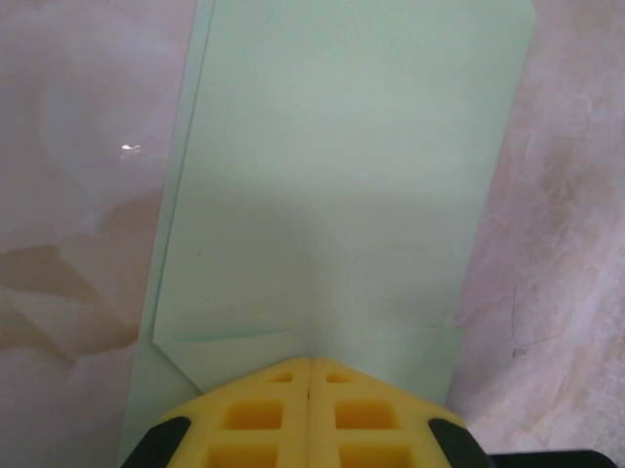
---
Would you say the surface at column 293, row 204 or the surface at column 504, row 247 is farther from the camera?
surface at column 504, row 247
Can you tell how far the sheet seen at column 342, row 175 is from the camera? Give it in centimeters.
9
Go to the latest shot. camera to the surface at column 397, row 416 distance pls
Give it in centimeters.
7
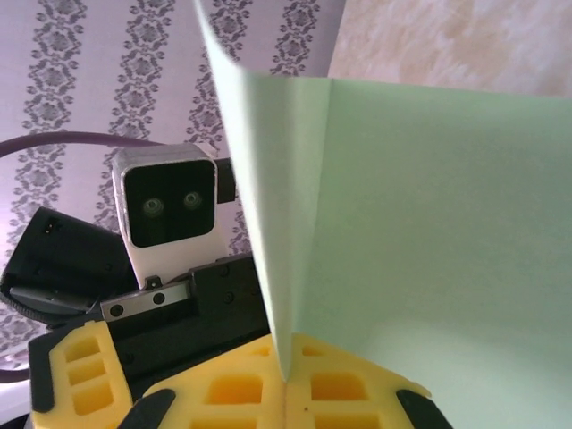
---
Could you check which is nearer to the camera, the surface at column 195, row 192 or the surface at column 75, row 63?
surface at column 195, row 192
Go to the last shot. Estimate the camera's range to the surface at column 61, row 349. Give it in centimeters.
13
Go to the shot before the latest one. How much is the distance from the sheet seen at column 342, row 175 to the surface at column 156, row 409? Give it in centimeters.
6
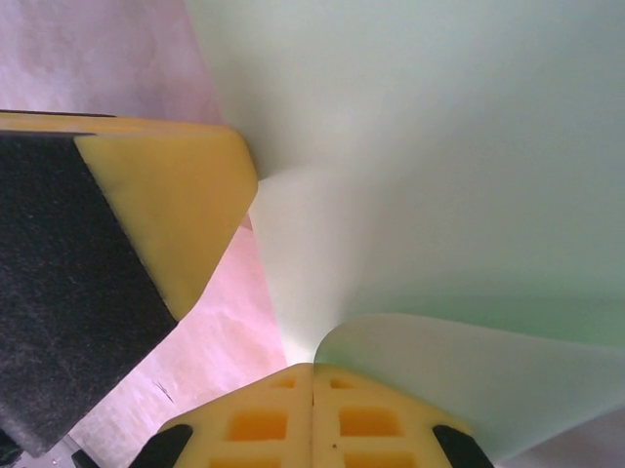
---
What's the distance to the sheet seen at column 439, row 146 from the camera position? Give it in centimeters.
7
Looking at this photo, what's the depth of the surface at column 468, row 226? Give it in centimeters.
7
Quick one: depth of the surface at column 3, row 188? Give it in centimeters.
5
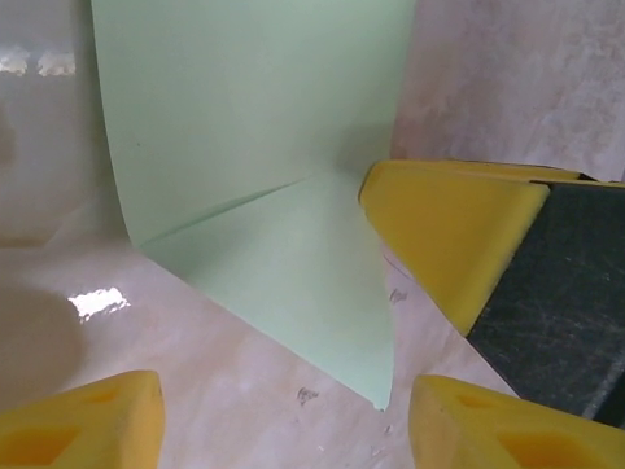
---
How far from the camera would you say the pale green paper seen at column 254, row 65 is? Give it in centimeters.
11
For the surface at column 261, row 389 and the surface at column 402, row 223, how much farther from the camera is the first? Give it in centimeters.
4
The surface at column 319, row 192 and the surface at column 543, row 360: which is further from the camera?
surface at column 319, row 192
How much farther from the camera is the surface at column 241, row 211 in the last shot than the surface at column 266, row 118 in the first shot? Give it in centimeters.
4
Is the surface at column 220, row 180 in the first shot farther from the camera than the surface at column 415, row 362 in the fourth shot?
no
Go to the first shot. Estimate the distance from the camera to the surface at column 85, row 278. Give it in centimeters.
6
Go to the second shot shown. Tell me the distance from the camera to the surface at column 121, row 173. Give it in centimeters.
13
